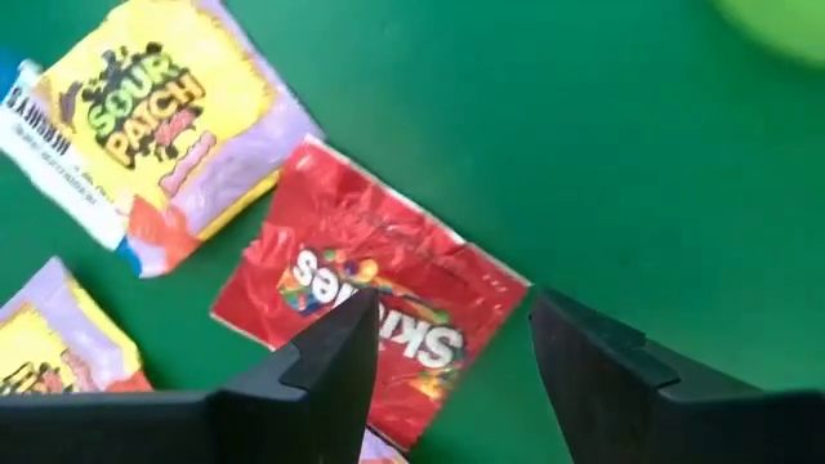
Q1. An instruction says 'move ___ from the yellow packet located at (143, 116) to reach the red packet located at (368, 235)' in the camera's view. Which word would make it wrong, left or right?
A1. Left

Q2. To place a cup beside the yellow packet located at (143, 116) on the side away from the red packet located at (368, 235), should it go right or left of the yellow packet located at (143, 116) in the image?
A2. Left

